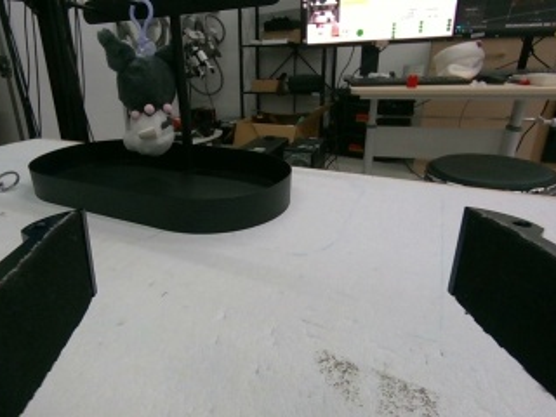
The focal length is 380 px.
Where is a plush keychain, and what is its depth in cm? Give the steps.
Pixel: (143, 65)
Opposite edges: (117, 86), (173, 72)
Size in the image = sqrt((173 - 117)^2 + (86 - 72)^2) = 58 px
Real size: about 6.1 cm
Depth = focal length * real size / size in the image = 380 * 6.1 / 58 = 40.0 cm
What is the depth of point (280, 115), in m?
2.736
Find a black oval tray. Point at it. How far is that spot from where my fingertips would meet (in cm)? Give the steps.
Where the fingertips would meet: pixel (260, 230), depth: about 11.2 cm
Black oval tray: pixel (204, 188), depth: about 40.0 cm
Ahead = object depth - fingertip depth = 40.0 - 11.2 = 28.8 cm
Right of the fingertips: about -3.7 cm
Down from the fingertips: about -2.7 cm
Total distance = sqrt(ahead^2 + right^2 + down^2) = sqrt(28.8^2 + (-3.7)^2 + (-2.7)^2) = 29.2 cm
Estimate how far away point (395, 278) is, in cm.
23.4
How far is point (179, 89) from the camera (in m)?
0.417
